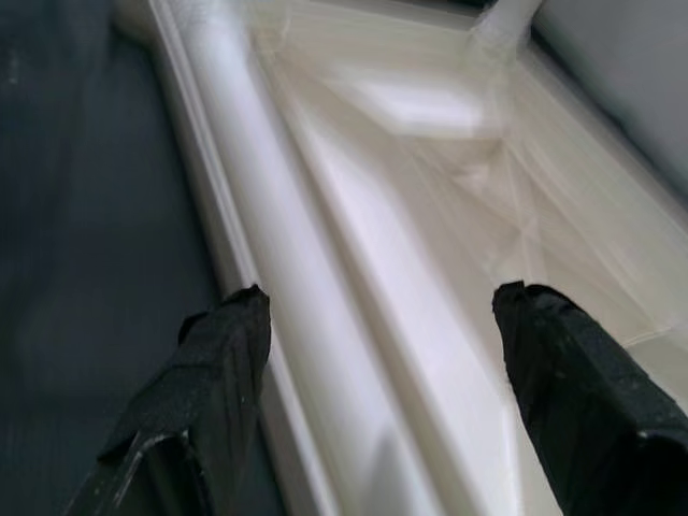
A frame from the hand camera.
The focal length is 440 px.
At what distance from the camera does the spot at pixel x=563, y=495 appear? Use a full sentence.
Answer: The depth of the spot at pixel x=563, y=495 is 7.4cm.
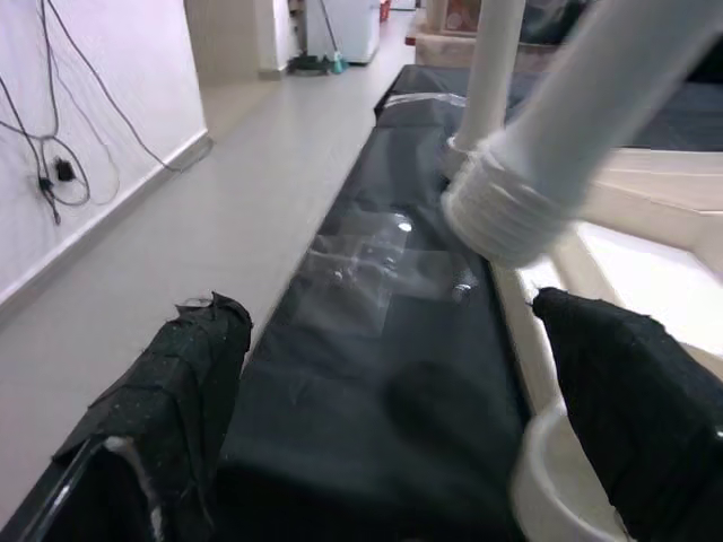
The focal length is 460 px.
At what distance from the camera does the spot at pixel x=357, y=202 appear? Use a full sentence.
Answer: The depth of the spot at pixel x=357, y=202 is 39.2cm.
